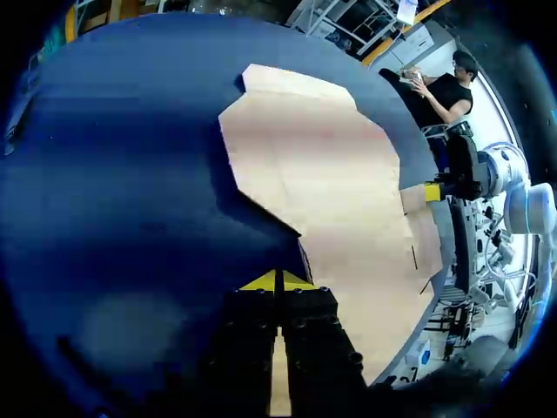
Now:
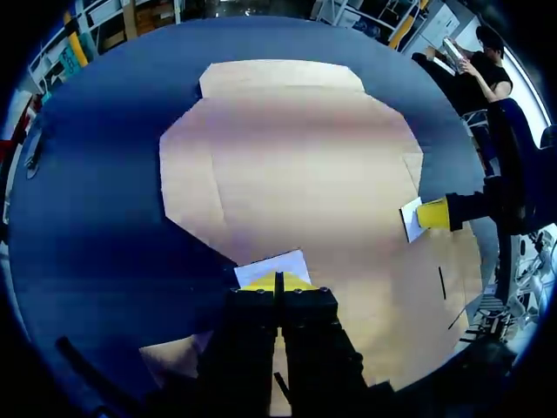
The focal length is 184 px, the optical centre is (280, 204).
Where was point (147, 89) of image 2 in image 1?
[180, 70]
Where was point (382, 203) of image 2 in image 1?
[376, 193]
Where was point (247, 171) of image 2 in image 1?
[296, 161]
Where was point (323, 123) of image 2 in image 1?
[336, 131]
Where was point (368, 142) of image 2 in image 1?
[364, 149]
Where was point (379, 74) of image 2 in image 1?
[364, 93]
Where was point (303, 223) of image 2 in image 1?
[335, 203]
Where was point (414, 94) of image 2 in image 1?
[389, 111]
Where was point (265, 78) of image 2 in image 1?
[292, 88]
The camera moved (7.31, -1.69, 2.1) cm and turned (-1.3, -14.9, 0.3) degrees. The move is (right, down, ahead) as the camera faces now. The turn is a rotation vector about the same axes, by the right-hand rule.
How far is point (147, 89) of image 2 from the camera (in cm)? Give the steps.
Same point in image 1: (180, 70)
Lens distortion: too large to triangulate
Depth by eye ≈ 12.5 cm
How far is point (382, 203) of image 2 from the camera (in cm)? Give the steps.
Same point in image 1: (376, 193)
Lens distortion: too large to triangulate
Depth by eye ≈ 13.7 cm
